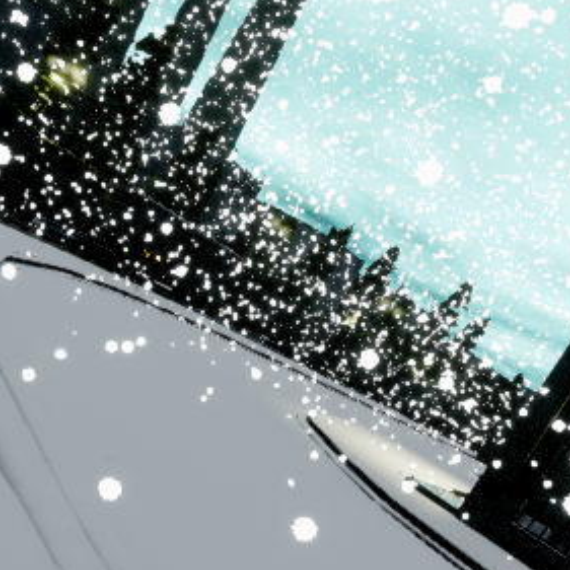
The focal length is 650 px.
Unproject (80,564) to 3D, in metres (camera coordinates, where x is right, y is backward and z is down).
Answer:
(-1.53, -4.46, 2.10)

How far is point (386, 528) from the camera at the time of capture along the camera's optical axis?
13.5 metres

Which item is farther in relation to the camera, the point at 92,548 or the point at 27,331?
the point at 27,331

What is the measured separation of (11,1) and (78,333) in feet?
115

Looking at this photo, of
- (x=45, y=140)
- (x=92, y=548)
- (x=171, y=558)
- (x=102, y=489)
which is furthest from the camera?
(x=45, y=140)

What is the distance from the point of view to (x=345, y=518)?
12.3 meters

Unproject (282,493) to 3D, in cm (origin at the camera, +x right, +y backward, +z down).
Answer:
(-7, -1137, 374)

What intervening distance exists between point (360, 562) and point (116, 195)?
33.2m

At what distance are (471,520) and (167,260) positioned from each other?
2774cm

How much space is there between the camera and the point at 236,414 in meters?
16.5

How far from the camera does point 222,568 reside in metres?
6.69

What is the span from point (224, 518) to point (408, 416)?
69.2 m

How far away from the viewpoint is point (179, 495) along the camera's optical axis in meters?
8.13

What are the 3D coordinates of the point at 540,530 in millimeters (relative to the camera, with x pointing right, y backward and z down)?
(6486, -17860, 6507)

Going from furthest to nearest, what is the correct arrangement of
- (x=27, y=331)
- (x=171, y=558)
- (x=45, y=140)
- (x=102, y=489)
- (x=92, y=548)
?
(x=45, y=140), (x=27, y=331), (x=171, y=558), (x=92, y=548), (x=102, y=489)

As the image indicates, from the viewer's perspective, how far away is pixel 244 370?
28.9m

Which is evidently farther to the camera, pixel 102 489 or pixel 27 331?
pixel 27 331

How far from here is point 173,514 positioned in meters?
7.40

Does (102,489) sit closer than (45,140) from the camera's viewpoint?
Yes

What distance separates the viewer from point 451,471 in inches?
1296

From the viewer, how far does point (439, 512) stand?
17978mm

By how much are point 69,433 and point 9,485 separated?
2.99m

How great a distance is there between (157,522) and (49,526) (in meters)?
2.32
